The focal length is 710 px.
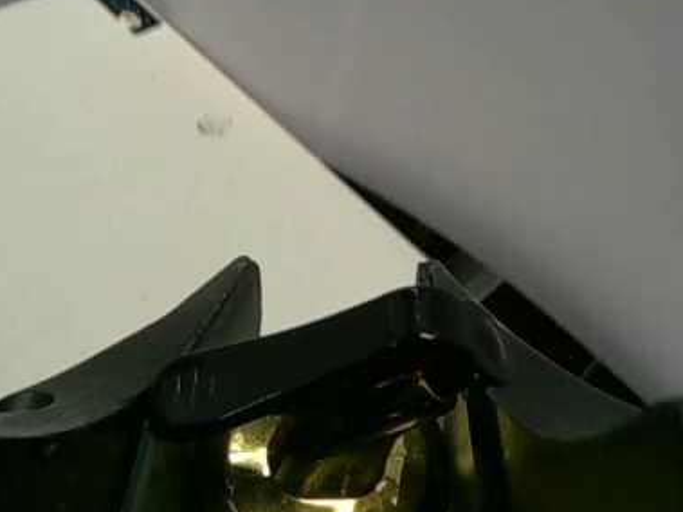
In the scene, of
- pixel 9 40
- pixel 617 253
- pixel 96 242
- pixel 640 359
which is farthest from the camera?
pixel 9 40

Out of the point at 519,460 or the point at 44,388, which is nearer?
the point at 519,460

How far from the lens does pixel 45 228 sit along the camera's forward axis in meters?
0.578

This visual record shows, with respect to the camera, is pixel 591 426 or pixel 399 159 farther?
pixel 399 159

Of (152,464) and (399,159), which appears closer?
(152,464)

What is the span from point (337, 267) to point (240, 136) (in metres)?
0.168

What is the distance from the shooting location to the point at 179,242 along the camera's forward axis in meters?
0.585

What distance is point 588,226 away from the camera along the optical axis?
1.658 feet

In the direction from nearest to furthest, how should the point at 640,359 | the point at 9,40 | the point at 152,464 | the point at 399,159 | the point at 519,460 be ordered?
the point at 519,460
the point at 152,464
the point at 640,359
the point at 399,159
the point at 9,40

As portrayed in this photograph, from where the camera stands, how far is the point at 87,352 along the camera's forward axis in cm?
52.3

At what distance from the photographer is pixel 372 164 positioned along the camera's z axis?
25.59 inches

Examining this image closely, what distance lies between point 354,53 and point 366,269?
0.182 m

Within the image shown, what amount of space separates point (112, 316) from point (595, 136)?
0.371 m

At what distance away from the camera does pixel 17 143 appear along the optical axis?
0.625 metres

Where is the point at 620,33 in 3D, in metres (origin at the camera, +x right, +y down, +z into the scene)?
(0.164, -0.130, 0.397)

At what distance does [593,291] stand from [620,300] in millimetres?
24

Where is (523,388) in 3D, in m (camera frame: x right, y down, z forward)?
(0.021, 0.015, 0.082)

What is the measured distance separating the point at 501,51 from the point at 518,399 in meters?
0.434

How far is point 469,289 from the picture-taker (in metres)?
0.611

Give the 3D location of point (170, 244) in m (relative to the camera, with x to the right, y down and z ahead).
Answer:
(-0.140, -0.010, 0.584)

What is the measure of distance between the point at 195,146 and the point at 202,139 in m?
0.012

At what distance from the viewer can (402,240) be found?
61.1 centimetres

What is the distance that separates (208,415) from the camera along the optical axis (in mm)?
83
